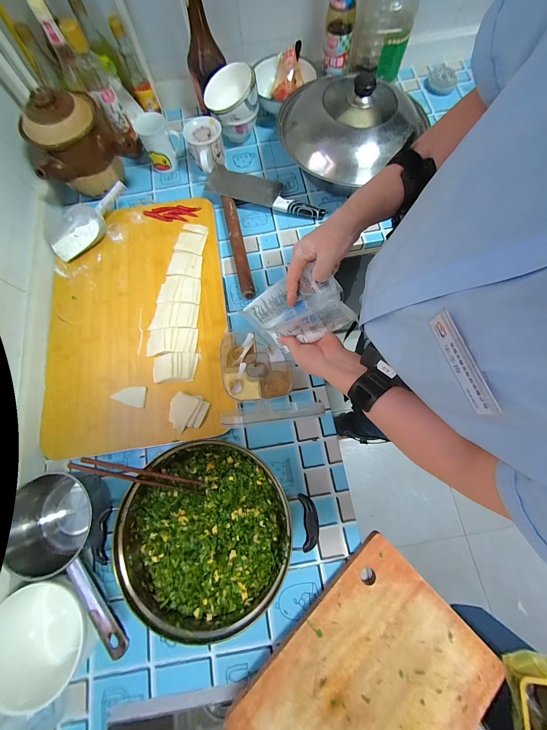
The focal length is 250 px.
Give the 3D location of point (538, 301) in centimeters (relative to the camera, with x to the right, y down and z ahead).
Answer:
(14.5, -3.5, 13.9)

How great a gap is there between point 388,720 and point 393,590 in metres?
0.153

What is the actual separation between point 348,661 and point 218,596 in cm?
22.0

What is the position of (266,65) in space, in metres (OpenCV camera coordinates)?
(-0.018, -0.802, 0.682)

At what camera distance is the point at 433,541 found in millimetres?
1029

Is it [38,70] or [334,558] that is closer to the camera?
[334,558]

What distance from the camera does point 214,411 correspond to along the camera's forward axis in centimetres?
50.1

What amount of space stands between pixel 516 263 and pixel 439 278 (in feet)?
0.140

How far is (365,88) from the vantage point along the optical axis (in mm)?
504

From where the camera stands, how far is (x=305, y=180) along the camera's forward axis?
64.1 cm

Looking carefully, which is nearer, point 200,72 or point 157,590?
point 157,590

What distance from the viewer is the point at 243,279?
558 mm

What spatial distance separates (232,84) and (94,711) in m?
1.263

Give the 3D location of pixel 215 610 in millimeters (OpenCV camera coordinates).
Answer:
(-88, 374, 388)

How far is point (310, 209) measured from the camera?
609mm

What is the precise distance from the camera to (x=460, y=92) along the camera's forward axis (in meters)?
0.710

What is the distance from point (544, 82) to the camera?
136mm

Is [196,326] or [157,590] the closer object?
[157,590]

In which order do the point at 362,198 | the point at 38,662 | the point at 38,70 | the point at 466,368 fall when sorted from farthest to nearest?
the point at 38,70
the point at 38,662
the point at 362,198
the point at 466,368

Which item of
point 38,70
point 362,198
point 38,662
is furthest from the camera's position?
point 38,70

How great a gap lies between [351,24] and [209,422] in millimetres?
1001

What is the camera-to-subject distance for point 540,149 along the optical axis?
137 mm

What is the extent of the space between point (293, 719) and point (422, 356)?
0.544 metres
